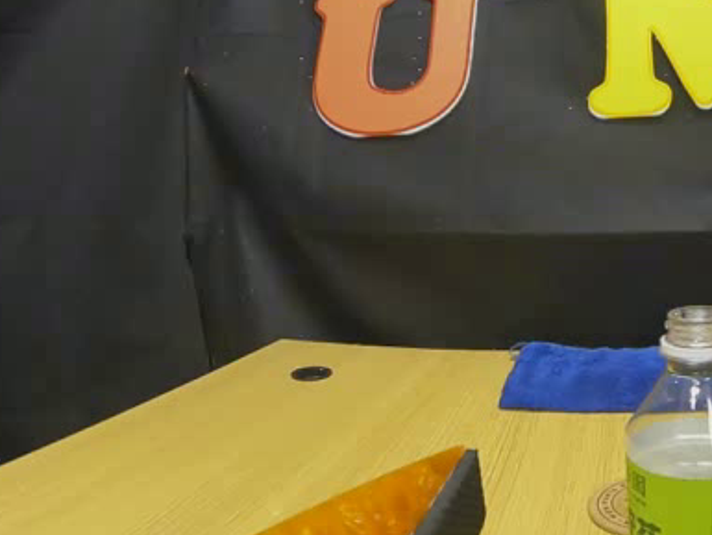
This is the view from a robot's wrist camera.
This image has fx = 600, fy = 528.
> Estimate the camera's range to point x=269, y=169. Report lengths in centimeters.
It's 89.2 centimeters away.
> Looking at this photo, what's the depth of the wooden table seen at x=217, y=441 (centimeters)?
53.7 centimeters.
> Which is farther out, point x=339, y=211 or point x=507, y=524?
Point x=339, y=211 is the farther one.
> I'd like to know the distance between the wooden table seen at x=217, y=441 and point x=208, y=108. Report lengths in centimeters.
Estimated: 62.7 centimeters.
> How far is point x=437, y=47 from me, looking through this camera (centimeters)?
75.9 centimeters.
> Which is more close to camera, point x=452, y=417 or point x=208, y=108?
Point x=452, y=417, I think.
